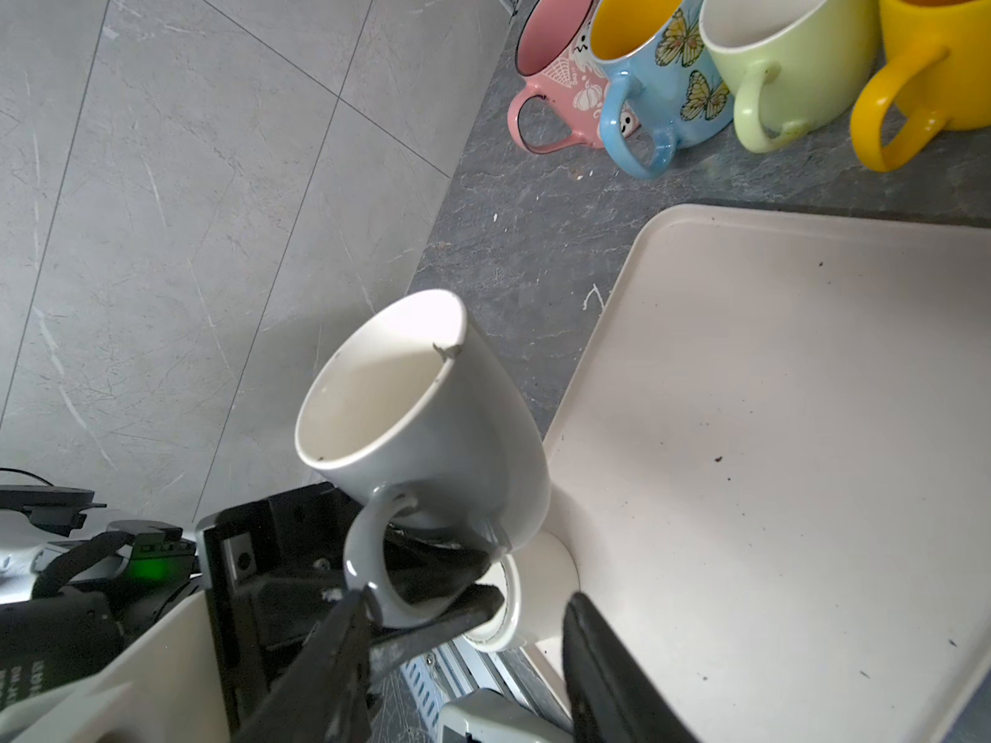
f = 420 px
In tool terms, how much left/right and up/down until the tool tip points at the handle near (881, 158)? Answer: Right 9.2 inches; up 3.2 inches.
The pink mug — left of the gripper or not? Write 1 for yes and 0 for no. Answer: 0
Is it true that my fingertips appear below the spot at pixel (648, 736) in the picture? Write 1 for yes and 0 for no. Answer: 0.
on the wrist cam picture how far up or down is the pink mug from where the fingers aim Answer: Up 5.6 inches.
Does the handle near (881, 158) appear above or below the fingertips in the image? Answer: Above.
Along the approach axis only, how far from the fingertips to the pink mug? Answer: Approx. 14.1 inches.
